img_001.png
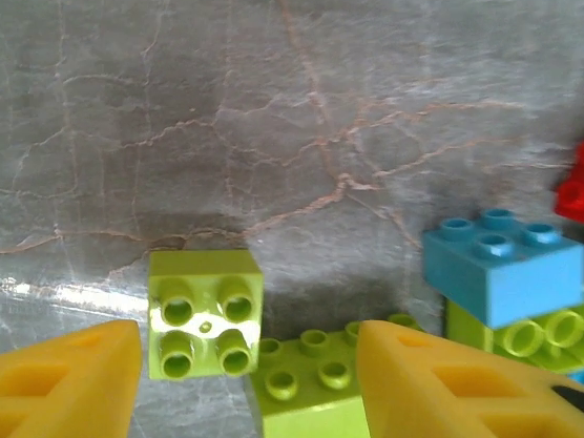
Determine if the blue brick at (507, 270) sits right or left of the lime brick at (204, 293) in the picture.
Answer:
right
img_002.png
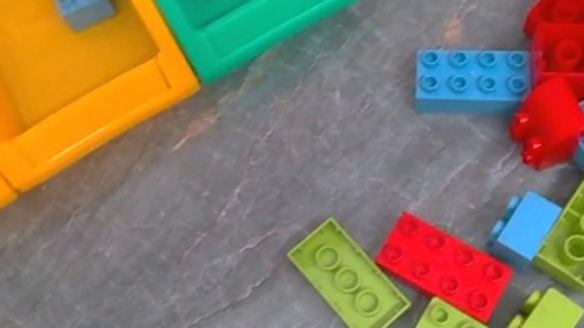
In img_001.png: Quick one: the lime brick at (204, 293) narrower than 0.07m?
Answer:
yes
